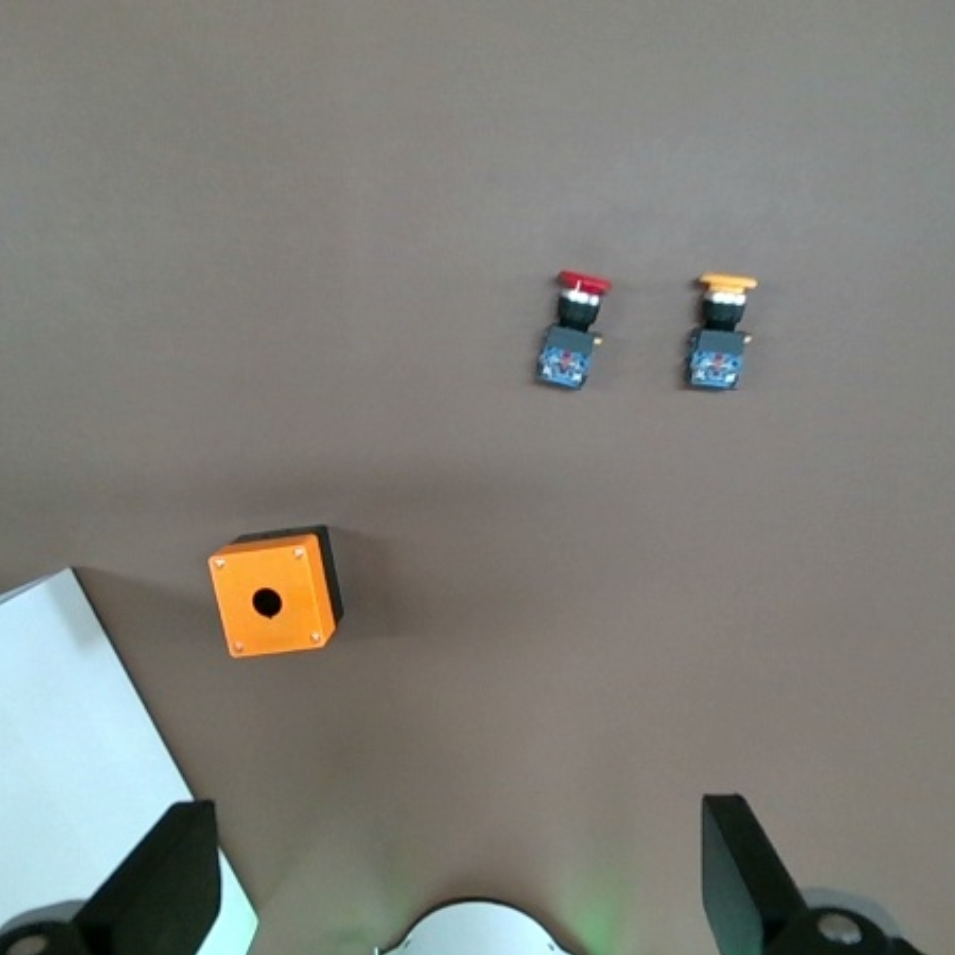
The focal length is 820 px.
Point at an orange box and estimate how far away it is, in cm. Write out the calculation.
Position in the image: (276, 584)
Endpoints: (218, 604), (337, 581)
Apparent size = √((337 - 218)² + (604 - 581)²) = 121 px
Real size ≈ 8.6 cm
Depth = focal length × real size / apparent size = 820 × 8.6 / 121 = 58.3 cm
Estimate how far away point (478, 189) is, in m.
0.58
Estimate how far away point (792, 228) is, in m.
0.58
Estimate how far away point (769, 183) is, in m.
0.57
